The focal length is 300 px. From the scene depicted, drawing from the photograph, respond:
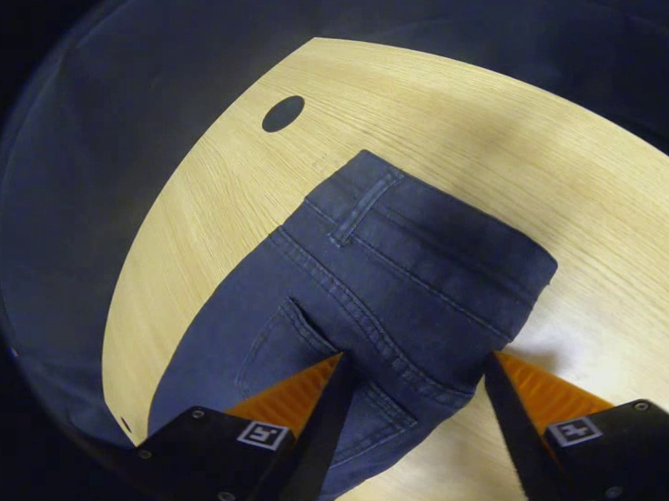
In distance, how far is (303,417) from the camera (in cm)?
9.0

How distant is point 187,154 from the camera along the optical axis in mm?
392

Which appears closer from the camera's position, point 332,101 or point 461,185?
point 461,185

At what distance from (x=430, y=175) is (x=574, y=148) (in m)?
0.112

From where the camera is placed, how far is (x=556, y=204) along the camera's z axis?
0.462 feet

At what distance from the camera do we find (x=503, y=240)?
148 millimetres

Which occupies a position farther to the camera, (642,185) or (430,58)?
(430,58)

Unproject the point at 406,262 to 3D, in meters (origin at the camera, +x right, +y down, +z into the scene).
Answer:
(0.043, 0.008, 0.170)

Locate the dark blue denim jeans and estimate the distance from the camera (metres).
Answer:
(382, 285), 0.172 metres

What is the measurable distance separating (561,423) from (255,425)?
0.309 ft

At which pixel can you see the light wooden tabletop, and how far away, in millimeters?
(628,213), 112 millimeters

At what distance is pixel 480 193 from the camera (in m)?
0.168

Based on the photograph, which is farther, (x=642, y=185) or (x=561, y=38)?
(x=561, y=38)

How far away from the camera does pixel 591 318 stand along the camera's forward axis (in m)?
0.113

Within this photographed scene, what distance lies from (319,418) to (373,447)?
3.19 inches

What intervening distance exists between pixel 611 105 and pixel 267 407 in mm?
847

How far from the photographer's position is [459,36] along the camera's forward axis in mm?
396

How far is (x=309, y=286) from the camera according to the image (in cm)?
19.7

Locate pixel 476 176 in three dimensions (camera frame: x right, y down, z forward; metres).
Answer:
(0.093, -0.057, 0.173)
